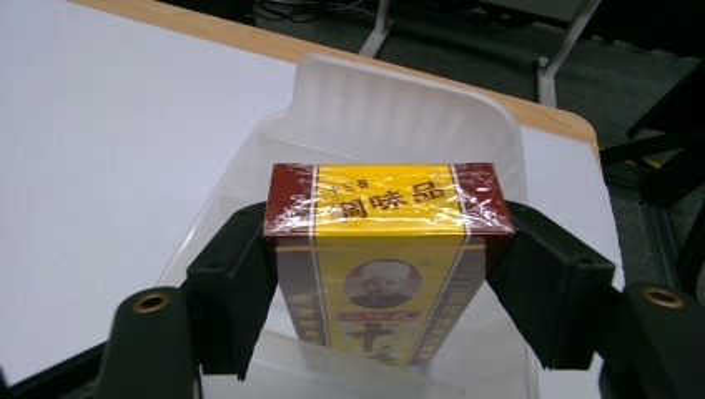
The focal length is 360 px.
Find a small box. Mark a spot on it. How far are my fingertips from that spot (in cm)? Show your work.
Where the fingertips would meet: at (380, 220), depth: about 11.2 cm
Small box: at (388, 235), depth: about 8.0 cm
Forward = object depth - fingertip depth = 8.0 - 11.2 = -3.2 cm
Right of the fingertips: about -0.1 cm
Down from the fingertips: about 0.1 cm
Distance = sqrt(forward^2 + right^2 + down^2) = sqrt((-3.2)^2 + (-0.1)^2 + 0.1^2) = 3.2 cm
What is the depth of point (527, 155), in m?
0.314
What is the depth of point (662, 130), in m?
1.157
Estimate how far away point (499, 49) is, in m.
1.738
